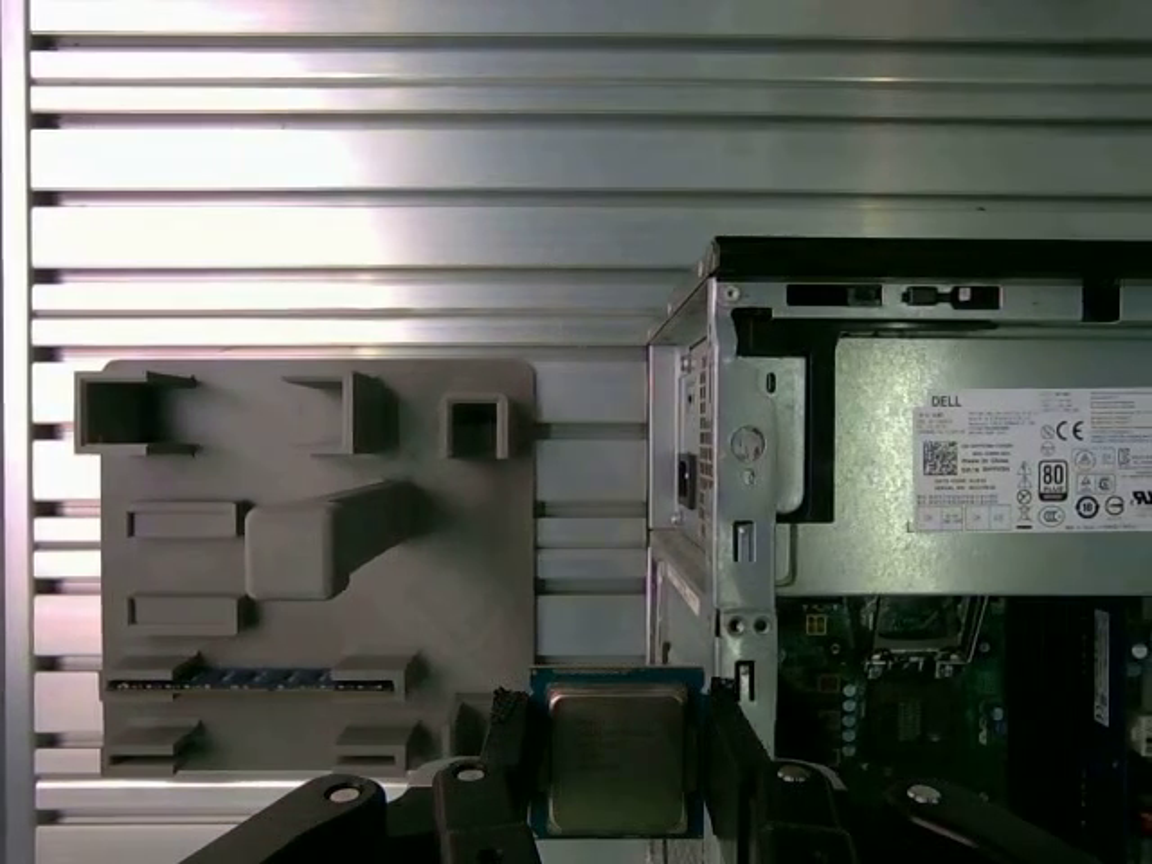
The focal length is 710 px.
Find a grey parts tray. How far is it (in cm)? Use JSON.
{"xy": [317, 553], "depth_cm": 21.8}
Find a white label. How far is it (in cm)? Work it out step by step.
Pixel: (1010, 459)
Endpoints: (1032, 389), (1032, 530)
Size in pixels = 530 - 389 = 141 px
True size ~ 4.2 cm
Distance from the camera = focal length * true size / size in pixels = 710 * 4.2 / 141 = 21.1 cm
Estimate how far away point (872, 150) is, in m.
0.365
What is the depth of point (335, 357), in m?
0.363
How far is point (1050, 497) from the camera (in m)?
0.208
